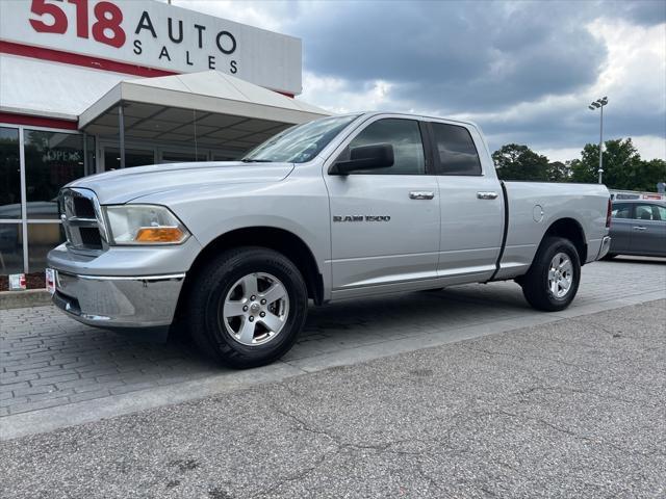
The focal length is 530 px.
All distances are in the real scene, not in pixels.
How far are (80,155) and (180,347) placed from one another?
742cm

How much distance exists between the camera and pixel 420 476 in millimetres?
2408

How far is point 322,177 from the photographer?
414cm

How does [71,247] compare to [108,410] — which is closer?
[108,410]

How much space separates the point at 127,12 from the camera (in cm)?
1202

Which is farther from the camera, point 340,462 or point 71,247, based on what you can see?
point 71,247

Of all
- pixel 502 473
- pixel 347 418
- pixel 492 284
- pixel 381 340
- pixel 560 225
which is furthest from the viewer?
pixel 492 284

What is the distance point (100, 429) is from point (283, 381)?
3.98ft

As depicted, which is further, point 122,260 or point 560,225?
point 560,225

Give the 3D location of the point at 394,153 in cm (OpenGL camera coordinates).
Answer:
(55, 86, -472)

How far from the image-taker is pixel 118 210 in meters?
3.44

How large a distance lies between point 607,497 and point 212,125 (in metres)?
9.41

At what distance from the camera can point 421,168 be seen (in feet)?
16.0

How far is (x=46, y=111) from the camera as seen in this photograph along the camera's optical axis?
9125 mm

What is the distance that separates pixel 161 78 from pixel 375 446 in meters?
7.58

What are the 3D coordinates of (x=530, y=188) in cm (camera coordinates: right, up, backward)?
(214, 66, -571)

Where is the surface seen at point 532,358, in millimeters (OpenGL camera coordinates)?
(1622, -885, -4293)

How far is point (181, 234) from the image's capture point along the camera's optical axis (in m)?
3.46

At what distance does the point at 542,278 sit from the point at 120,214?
14.7 feet

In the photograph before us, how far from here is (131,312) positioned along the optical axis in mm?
3393

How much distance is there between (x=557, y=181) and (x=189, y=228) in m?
4.53

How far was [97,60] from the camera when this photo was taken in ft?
38.4

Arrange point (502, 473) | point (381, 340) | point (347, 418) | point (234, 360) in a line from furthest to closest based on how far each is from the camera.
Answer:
point (381, 340) → point (234, 360) → point (347, 418) → point (502, 473)
